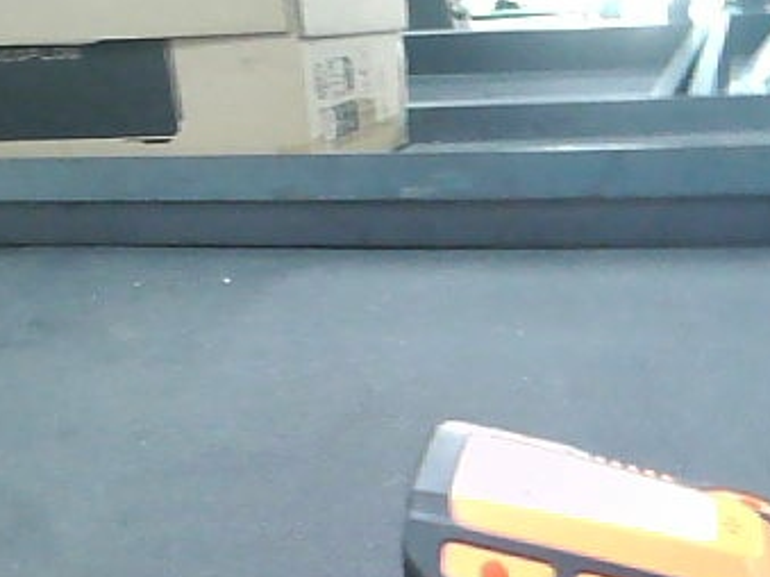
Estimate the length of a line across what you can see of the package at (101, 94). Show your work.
Real size ≈ 9.1 cm
Edges: (101, 44), (103, 155)
Size in the image = √((103 − 101)² + (155 − 44)²) = 111 px
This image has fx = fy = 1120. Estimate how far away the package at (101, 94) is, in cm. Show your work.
Distance from the camera = focal length × real size ÷ size in the image = 1120 × 9.1 ÷ 111 = 91.8 cm
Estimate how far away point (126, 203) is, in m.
0.972
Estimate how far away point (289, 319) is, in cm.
82.1
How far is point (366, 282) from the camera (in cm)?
86.7
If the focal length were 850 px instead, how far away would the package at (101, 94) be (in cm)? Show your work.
Distance from the camera = focal length × real size ÷ size in the image = 850 × 9.1 ÷ 111 = 69.7 cm
